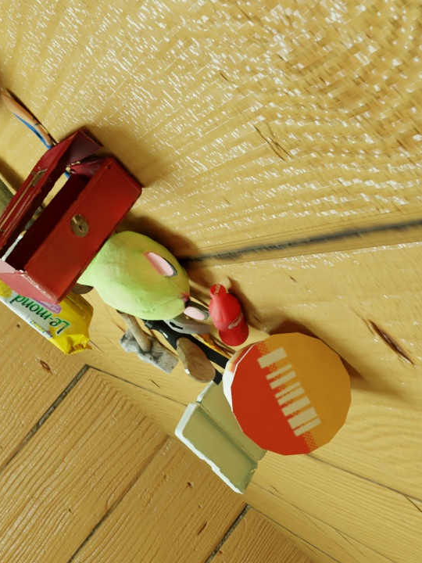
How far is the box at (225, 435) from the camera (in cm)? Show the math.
Edge pixels: (189, 404), (257, 467)
True span across the view ~ 16.0 cm
Apparent span = sqrt((257 - 189)**2 + (467 - 404)**2) = 93 px
Focal length ~ 720 px
Distance = focal length * true span / apparent span = 720 * 16.0 / 93 = 123.9 cm
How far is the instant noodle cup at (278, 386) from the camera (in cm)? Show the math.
Edge pixels: (223, 390), (350, 390)
True span across the view ~ 14.0 cm
Apparent span = 350 - 223 = 127 px
Distance = focal length * true span / apparent span = 720 * 14.0 / 127 = 79.4 cm
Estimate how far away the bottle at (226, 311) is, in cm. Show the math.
Edge pixels: (216, 284), (237, 346)
True span across the view ~ 7.6 cm
Apparent span = sqrt((237 - 216)**2 + (346 - 284)**2) = 65 px
Distance = focal length * true span / apparent span = 720 * 7.6 / 65 = 84.2 cm
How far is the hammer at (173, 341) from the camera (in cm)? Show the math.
Edge pixels: (146, 320), (221, 381)
True span across the view ~ 12.3 cm
Apparent span = sqrt((221 - 146)**2 + (381 - 320)**2) = 97 px
Distance = focal length * true span / apparent span = 720 * 12.3 / 97 = 91.3 cm
